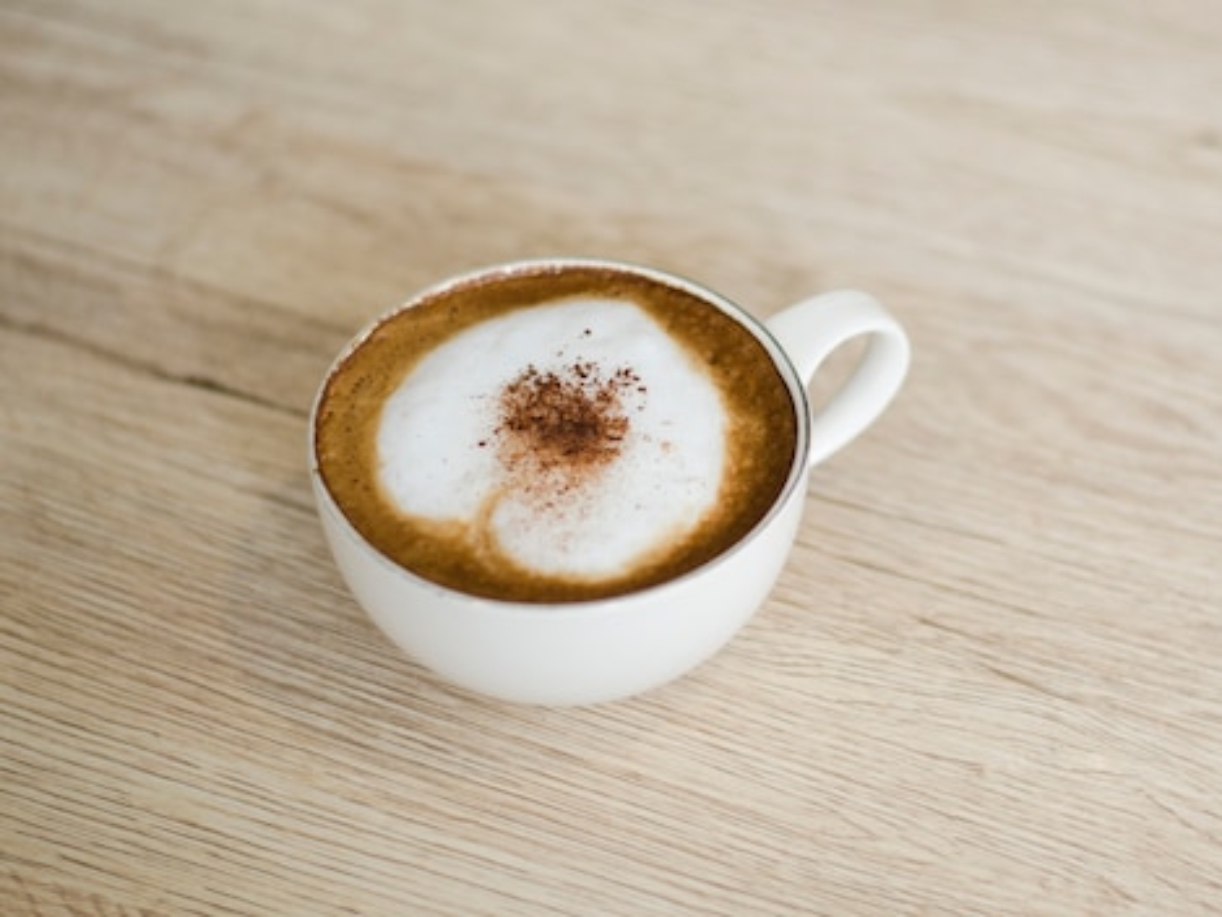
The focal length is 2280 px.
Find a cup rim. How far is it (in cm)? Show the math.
Pixel: (566, 267)
Opposite edges: (306, 449), (806, 407)
Size in pixels = sqrt((806 - 306)^2 + (449 - 407)^2) = 502 px
Physical size ≈ 10.3 cm
Distance from the camera = focal length * physical size / size in pixels = 2280 * 10.3 / 502 = 46.8 cm
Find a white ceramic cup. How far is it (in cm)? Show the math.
Pixel: (668, 605)
Opposite edges: (428, 668), (908, 355)
Size in pixels = sqrt((908 - 428)^2 + (668 - 355)^2) = 573 px
Physical size ≈ 11.1 cm
Distance from the camera = focal length * physical size / size in pixels = 2280 * 11.1 / 573 = 44.2 cm
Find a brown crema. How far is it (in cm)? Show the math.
Pixel: (553, 425)
Opposite edges: (319, 441), (793, 410)
Size in pixels = sqrt((793 - 319)^2 + (441 - 410)^2) = 475 px
Physical size ≈ 9.6 cm
Distance from the camera = focal length * physical size / size in pixels = 2280 * 9.6 / 475 = 46.1 cm
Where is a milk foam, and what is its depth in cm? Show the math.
Pixel: (597, 506)
Opposite edges: (379, 431), (723, 449)
Size in pixels = sqrt((723 - 379)^2 + (449 - 431)^2) = 344 px
Physical size ≈ 6.9 cm
Distance from the camera = focal length * physical size / size in pixels = 2280 * 6.9 / 344 = 45.7 cm
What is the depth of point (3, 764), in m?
0.460
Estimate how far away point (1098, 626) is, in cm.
50.2
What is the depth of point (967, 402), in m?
0.556
